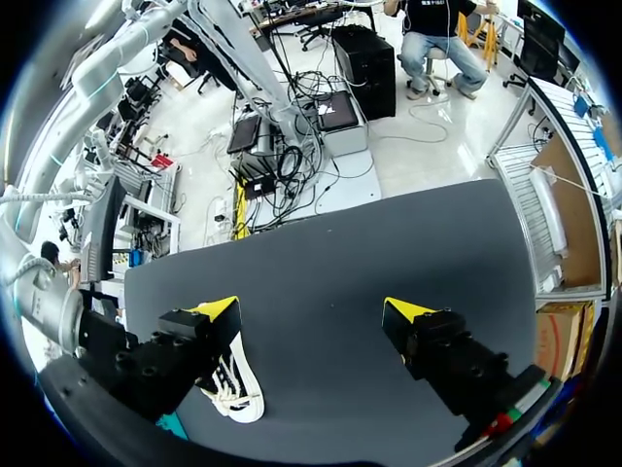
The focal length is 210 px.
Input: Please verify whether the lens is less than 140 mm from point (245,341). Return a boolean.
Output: false
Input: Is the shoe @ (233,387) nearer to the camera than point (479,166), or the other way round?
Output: the shoe @ (233,387)
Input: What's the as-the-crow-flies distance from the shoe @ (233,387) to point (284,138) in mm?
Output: 1263 mm
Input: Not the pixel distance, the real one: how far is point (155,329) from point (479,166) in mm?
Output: 1780 mm
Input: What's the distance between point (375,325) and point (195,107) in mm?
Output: 3204 mm
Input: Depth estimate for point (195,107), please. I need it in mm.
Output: 2198 mm
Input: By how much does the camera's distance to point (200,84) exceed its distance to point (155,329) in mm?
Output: 2084 mm
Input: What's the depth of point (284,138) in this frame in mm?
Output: 1198 mm
